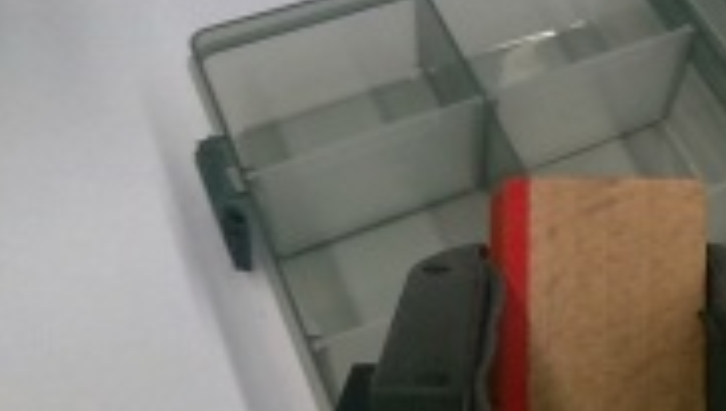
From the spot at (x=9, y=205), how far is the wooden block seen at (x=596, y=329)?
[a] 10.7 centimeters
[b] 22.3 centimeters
b
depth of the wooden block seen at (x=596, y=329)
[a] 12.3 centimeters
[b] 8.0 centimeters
b
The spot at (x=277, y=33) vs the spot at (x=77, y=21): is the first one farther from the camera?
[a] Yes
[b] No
b
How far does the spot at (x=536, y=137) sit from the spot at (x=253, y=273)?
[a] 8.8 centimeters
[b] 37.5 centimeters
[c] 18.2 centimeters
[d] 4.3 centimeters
a
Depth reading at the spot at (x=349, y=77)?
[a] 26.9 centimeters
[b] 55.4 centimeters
a
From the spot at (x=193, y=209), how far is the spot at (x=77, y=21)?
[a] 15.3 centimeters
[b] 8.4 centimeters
b
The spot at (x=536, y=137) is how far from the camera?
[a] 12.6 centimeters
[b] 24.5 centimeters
b
